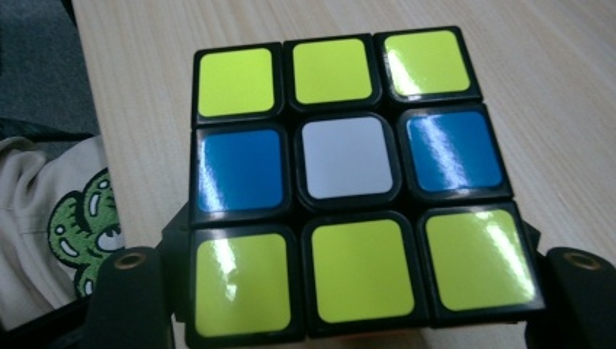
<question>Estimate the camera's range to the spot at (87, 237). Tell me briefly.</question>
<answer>The spot at (87, 237) is at a depth of 155 millimeters.</answer>
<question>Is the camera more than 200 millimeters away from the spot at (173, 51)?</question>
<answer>No</answer>
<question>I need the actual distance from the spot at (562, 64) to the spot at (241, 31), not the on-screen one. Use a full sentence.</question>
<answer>A straight line from the spot at (562, 64) to the spot at (241, 31) would be 135 millimeters long.</answer>
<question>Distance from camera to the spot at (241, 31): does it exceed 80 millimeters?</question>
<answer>Yes</answer>
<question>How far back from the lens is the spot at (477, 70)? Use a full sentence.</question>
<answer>The spot at (477, 70) lies at roughly 128 millimeters from the camera.</answer>
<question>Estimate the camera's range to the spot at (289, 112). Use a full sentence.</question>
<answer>The spot at (289, 112) has a depth from the camera of 58 millimeters.</answer>
